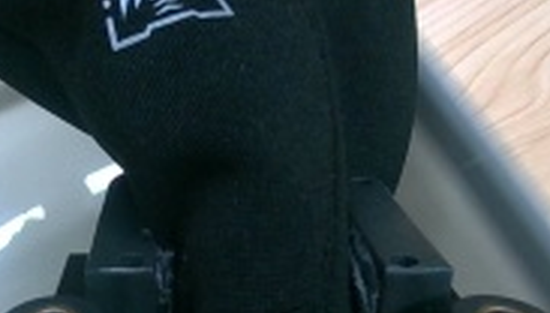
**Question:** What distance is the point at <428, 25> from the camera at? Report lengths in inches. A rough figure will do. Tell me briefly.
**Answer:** Seen from the camera, the point at <428, 25> lies at a depth of 10 inches.

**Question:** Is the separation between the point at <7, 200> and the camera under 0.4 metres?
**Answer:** yes

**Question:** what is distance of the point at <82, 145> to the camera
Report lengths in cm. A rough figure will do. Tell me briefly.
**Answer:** The camera sees the point at <82, 145> at a depth of 20 centimetres.

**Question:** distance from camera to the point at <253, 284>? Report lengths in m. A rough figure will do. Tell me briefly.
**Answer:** The camera is separated from the point at <253, 284> by 0.08 metres.

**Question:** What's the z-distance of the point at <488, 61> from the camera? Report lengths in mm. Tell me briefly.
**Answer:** The distance from the camera to the point at <488, 61> is 263 millimetres.

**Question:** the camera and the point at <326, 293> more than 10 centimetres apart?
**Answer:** no

